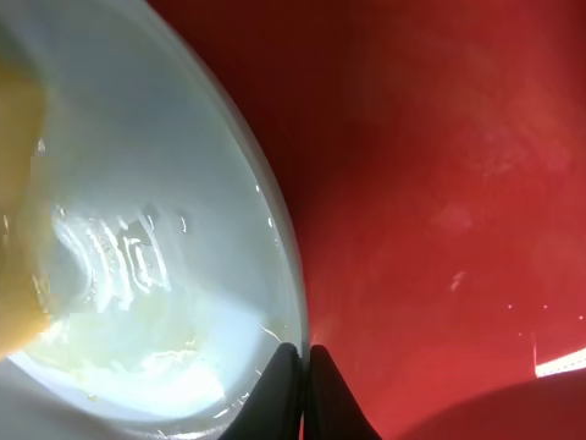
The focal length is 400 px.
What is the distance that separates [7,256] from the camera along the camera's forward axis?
128 mm

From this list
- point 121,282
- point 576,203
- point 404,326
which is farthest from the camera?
point 121,282

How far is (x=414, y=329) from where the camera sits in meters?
0.100

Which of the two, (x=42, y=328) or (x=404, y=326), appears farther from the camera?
(x=42, y=328)

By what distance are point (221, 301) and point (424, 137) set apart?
70 millimetres

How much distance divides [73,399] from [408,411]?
0.410 ft

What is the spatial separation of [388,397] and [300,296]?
0.131 ft

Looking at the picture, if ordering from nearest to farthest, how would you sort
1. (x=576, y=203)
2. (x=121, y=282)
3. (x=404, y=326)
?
(x=576, y=203)
(x=404, y=326)
(x=121, y=282)

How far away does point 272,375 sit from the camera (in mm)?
75

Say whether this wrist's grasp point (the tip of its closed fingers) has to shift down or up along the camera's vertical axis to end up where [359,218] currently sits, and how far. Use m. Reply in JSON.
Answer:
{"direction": "up", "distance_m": 0.035}

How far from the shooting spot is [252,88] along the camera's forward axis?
0.291ft

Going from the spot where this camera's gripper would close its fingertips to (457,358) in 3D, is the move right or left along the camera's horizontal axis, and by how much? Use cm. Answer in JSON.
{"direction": "right", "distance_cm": 4.0}

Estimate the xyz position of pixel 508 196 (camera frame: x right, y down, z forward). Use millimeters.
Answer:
(45, -5, 81)

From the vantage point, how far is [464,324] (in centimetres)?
9.6

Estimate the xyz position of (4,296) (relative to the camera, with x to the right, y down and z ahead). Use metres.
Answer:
(-0.096, 0.025, 0.132)

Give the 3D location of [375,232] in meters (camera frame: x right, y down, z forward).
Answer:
(0.020, 0.003, 0.093)

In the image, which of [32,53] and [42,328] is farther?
[42,328]

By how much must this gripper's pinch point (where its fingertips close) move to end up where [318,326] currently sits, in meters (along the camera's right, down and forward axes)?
(0.005, -0.005, 0.014)

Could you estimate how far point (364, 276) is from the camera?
0.324 feet

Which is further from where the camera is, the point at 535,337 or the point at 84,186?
the point at 84,186

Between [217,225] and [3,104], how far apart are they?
6.4cm

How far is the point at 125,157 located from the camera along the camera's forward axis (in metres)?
0.104

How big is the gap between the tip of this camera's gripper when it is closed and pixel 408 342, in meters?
0.030

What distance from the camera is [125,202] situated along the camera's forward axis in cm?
11.0

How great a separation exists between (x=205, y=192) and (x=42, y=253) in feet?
0.216

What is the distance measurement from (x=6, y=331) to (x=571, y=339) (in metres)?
0.168

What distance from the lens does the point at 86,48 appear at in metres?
0.096
